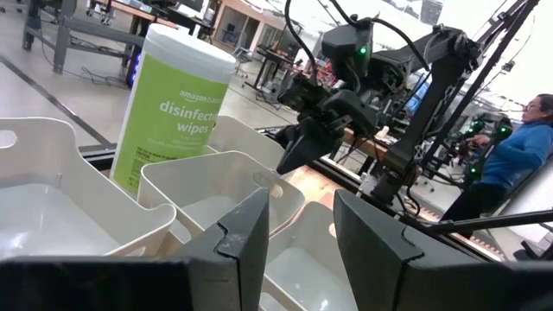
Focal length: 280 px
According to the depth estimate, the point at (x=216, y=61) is 31.1 cm from the camera.
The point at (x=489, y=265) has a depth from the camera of 3.9 cm.
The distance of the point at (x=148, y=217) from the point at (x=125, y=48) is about 404.2 cm.
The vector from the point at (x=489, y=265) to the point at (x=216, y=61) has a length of 31.4 cm.
